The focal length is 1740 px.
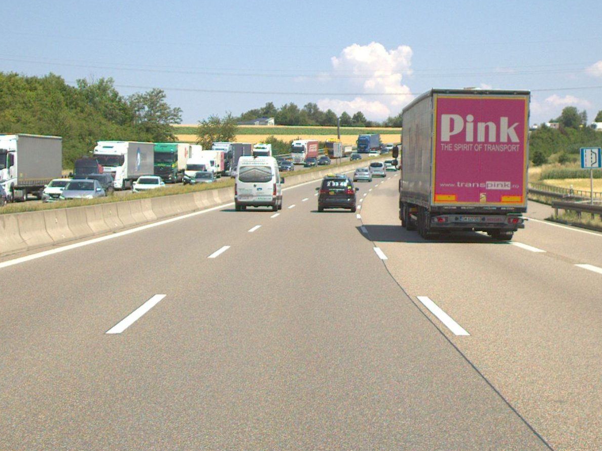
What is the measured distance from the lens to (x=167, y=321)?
63.1 ft

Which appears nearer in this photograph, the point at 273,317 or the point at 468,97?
the point at 273,317

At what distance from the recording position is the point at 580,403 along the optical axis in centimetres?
1243

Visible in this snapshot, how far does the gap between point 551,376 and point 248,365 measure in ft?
8.33

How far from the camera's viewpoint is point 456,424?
11.2 metres

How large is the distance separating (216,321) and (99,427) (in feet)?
27.6

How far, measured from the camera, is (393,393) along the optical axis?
12942 millimetres

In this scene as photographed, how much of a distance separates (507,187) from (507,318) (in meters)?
24.1

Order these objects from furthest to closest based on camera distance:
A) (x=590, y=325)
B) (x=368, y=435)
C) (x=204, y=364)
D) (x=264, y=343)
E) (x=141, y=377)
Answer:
(x=590, y=325) > (x=264, y=343) > (x=204, y=364) > (x=141, y=377) > (x=368, y=435)

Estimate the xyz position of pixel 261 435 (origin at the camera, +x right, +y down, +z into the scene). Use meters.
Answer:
(-0.24, 1.27, 10.59)

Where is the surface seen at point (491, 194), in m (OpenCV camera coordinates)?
(4.85, -0.79, 44.18)

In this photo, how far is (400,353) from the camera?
15948 millimetres

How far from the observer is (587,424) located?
11.3 metres

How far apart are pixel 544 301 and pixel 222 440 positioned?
1340 centimetres

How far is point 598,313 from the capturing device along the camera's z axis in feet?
69.3

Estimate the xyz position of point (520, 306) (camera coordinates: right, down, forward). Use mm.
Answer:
(2814, 1033, 22313)

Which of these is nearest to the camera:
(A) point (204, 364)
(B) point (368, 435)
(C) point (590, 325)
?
(B) point (368, 435)

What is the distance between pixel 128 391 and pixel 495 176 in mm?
32180

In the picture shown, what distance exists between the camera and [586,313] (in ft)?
69.3

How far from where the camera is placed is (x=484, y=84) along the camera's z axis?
44133 mm

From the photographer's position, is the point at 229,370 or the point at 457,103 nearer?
the point at 229,370

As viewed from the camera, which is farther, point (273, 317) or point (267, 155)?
point (267, 155)

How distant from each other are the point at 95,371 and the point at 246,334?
12.4 feet
